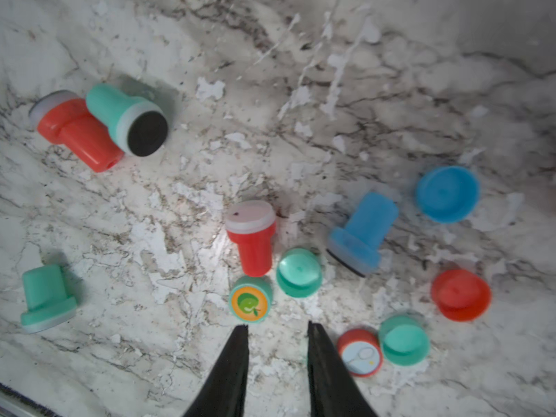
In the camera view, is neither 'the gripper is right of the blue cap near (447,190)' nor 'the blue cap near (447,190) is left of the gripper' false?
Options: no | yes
no
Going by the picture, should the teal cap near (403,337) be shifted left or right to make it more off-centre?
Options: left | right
right
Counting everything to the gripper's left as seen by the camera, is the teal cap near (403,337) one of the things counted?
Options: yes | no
no
